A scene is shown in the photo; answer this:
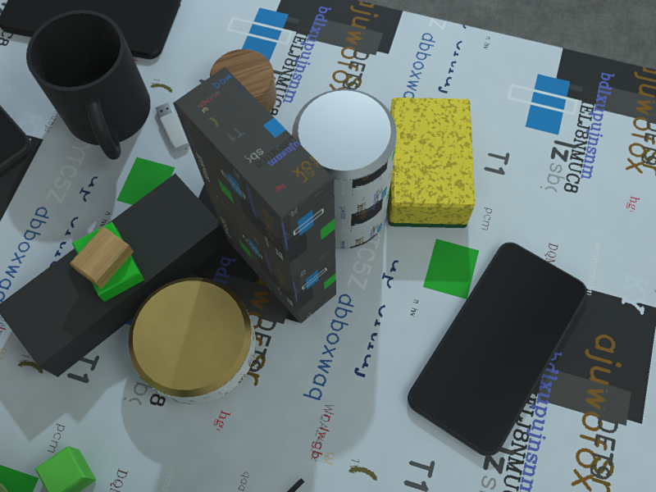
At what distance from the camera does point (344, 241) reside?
0.525 meters

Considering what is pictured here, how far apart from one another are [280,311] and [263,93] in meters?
0.174

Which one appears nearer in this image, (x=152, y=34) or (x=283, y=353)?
(x=283, y=353)

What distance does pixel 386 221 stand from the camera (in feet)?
1.810

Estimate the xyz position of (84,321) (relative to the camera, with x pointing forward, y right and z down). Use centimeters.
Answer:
(48.9, -16.8, 5.2)

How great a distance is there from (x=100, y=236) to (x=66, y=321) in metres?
0.065

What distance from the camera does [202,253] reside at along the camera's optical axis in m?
0.529

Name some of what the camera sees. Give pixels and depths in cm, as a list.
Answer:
- mug (82, 61): 58.4 cm
- phone (497, 348): 50.4 cm

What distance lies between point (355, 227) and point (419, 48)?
0.201 metres

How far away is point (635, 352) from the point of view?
1.673ft

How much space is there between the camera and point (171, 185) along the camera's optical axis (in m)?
0.527

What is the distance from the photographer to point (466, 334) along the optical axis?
1.668 ft

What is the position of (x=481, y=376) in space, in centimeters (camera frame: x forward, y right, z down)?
(49.7, 10.8, 9.2)

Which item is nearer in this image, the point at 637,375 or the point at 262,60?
the point at 637,375

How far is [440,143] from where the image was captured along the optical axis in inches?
20.93

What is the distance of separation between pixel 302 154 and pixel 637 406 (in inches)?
12.19

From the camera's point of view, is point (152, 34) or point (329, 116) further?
point (152, 34)

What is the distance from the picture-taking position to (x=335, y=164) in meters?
0.433
